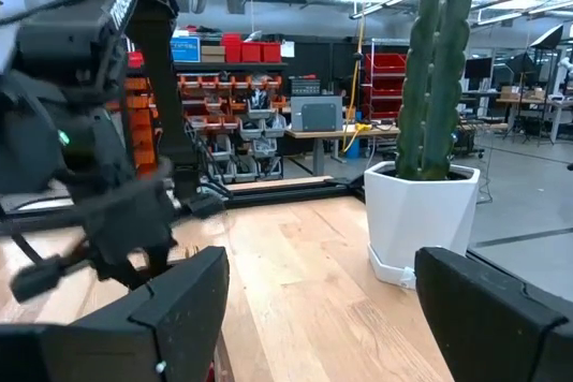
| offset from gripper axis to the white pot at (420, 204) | right: 14 cm; down: 9 cm |
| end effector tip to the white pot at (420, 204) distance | 31 cm |
